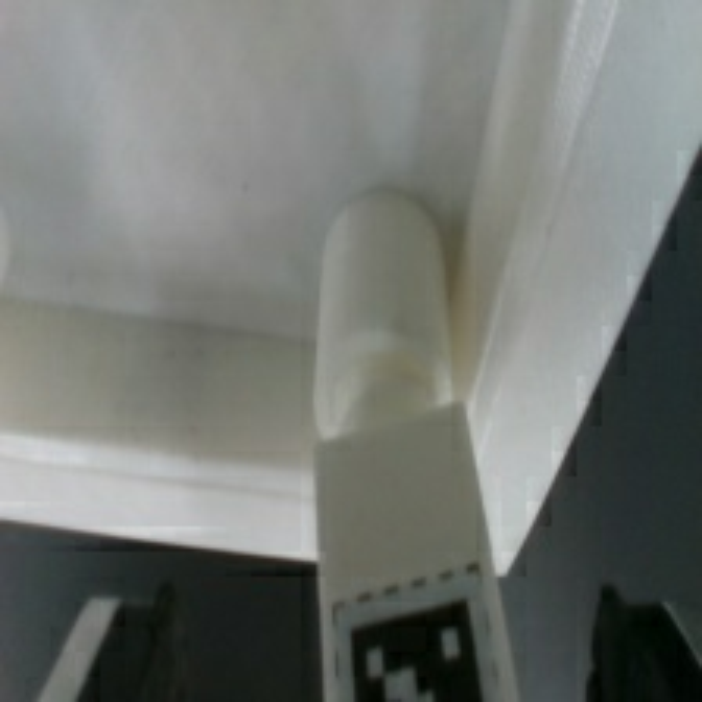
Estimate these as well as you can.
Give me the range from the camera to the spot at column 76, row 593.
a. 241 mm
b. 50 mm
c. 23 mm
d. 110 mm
a

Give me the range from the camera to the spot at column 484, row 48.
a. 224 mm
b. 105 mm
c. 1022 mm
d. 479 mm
b

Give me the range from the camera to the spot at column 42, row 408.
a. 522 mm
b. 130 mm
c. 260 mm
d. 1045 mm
b

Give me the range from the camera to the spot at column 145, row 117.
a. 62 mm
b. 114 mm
b

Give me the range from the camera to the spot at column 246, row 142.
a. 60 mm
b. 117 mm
b

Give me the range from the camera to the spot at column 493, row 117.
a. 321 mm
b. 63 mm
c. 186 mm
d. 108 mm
d

